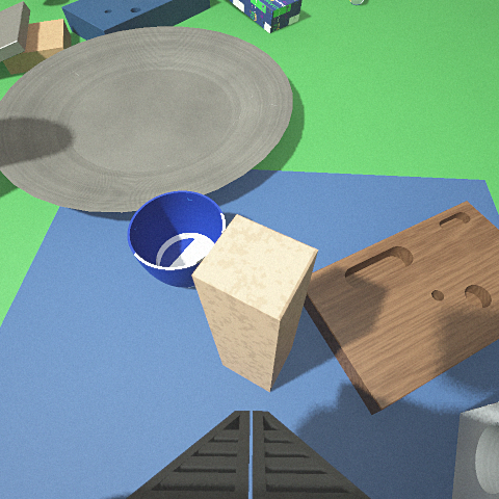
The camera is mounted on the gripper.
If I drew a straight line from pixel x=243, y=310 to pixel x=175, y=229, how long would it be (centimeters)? 13.7
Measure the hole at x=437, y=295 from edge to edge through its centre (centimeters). 0.7
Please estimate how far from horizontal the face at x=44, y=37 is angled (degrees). 0
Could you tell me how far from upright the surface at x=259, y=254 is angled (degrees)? 90
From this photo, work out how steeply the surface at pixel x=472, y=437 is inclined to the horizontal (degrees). 90
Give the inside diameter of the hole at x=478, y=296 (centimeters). 1.4
